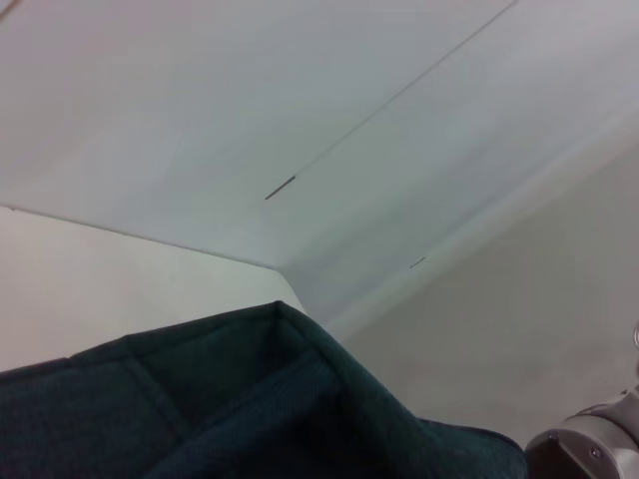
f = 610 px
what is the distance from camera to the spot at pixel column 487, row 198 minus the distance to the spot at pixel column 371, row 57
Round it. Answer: By about 58cm.
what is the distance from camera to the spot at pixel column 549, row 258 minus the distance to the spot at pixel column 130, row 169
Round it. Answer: By about 92cm.
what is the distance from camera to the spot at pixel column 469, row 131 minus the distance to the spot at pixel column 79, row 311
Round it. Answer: By about 34cm.
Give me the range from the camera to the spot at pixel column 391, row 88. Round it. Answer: Its depth is about 59cm.
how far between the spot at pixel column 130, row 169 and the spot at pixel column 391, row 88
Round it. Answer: Close to 26cm.
